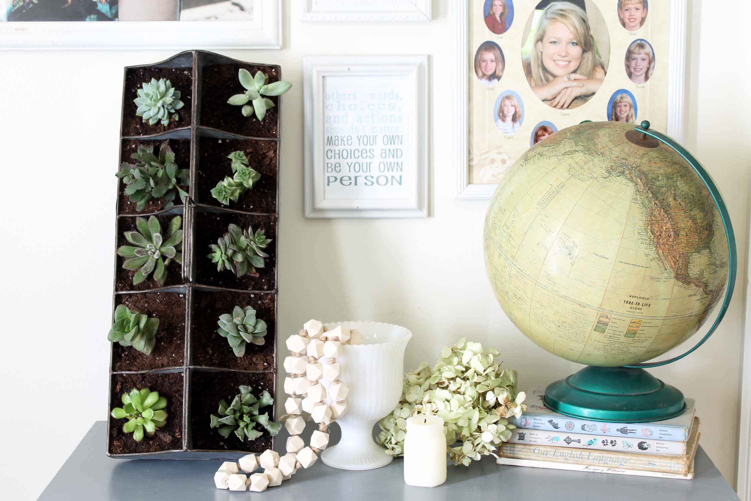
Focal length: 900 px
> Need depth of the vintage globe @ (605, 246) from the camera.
102.8 centimeters
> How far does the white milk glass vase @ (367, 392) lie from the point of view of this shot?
112.2 centimeters
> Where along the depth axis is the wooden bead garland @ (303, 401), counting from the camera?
110.9 centimeters
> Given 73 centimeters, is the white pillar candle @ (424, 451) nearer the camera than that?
No
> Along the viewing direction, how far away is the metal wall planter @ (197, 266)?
121.9 centimeters
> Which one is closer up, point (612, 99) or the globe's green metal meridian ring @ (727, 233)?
The globe's green metal meridian ring @ (727, 233)
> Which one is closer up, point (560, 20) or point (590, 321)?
Point (590, 321)
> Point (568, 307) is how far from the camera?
105.4 centimeters
